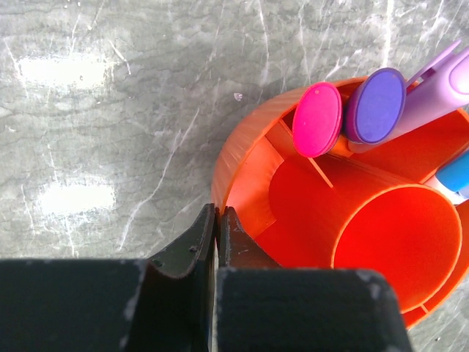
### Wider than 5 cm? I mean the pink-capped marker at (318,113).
no

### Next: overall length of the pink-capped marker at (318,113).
~2.9 cm

